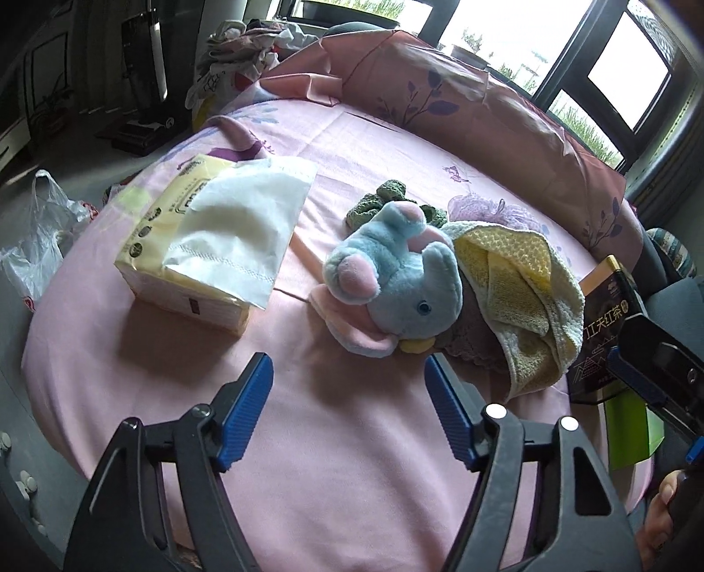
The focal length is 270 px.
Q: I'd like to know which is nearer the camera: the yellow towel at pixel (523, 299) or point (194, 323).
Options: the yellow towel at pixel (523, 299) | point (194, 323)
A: point (194, 323)
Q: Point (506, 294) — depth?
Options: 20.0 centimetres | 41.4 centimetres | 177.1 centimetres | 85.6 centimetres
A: 20.0 centimetres
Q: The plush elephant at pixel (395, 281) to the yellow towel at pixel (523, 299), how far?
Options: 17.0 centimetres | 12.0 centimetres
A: 12.0 centimetres
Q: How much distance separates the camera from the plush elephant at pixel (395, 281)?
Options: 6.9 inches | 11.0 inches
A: 6.9 inches
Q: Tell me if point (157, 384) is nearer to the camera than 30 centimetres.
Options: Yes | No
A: Yes
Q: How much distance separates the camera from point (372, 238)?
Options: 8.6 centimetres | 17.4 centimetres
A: 17.4 centimetres
